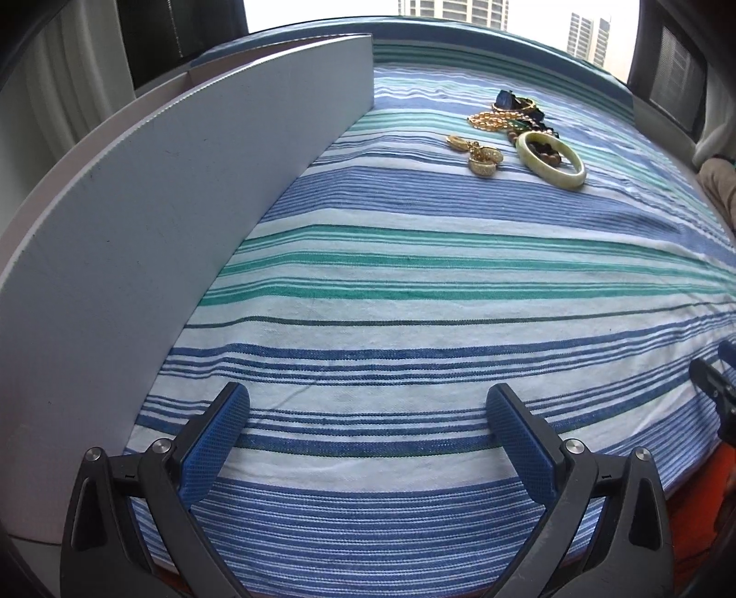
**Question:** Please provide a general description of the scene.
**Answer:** A small group of jewellery, including gold-coloured pieces and a pale bangle, lies on a blue, green and white striped cloth. A long white box stands on the left, and the two jaws of a gripper are visible in the foreground. Tall buildings can be seen through a window in the background.

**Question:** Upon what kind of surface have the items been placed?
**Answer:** A striped fabric covering

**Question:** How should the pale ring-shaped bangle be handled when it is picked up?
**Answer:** It should be gripped gently by its rim and lifted slowly, so that it is neither cracked nor tangled with the items beside it.

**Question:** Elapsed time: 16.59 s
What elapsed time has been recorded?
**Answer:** 16.59 s

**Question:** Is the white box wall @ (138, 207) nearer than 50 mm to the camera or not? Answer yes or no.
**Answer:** No.

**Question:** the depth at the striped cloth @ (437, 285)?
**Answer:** 143 mm.

